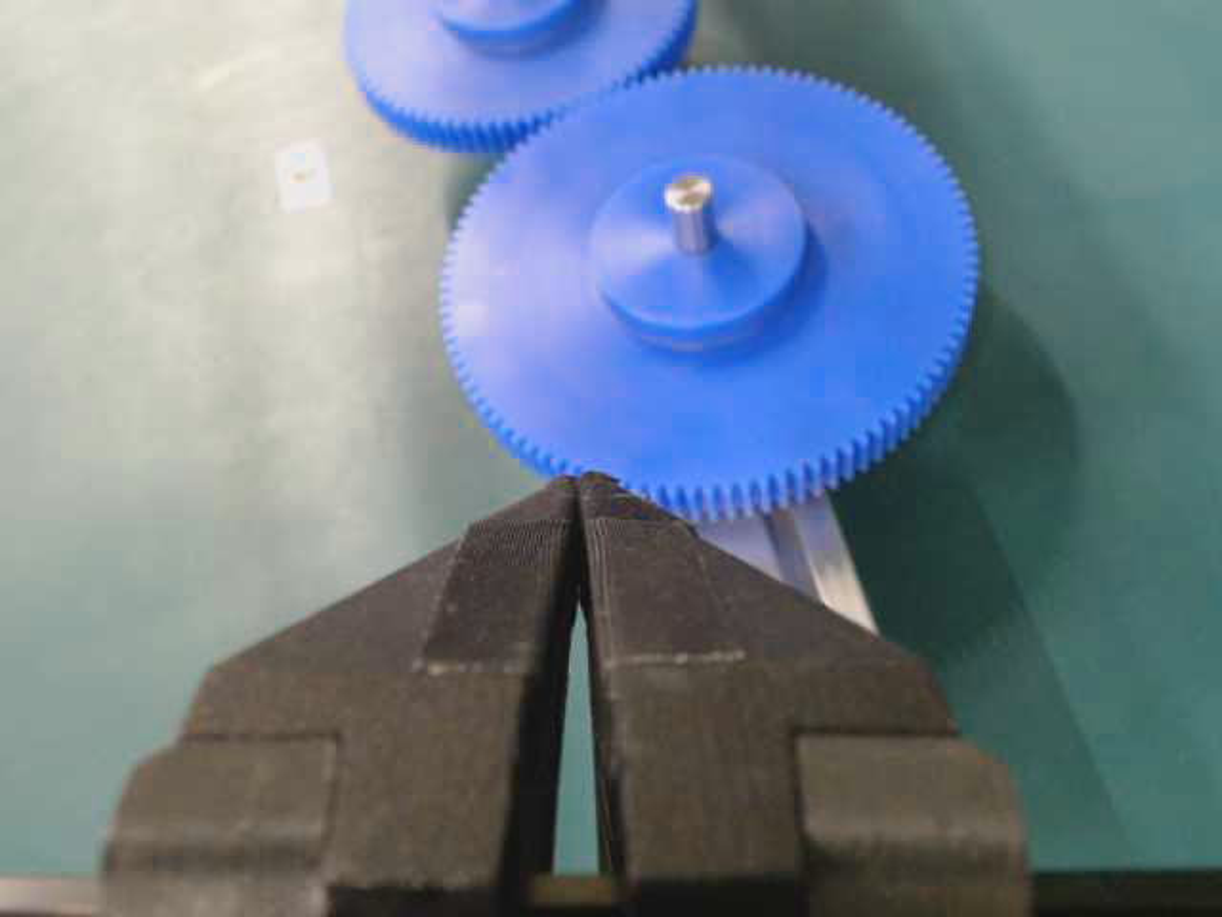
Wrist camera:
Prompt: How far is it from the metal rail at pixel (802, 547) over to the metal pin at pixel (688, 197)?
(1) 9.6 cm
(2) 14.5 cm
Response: (1) 9.6 cm

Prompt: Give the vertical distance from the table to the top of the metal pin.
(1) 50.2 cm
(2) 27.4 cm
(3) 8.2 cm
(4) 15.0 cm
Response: (3) 8.2 cm

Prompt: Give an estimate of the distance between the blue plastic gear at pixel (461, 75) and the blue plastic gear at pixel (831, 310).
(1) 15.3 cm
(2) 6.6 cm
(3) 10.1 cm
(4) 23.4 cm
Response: (1) 15.3 cm

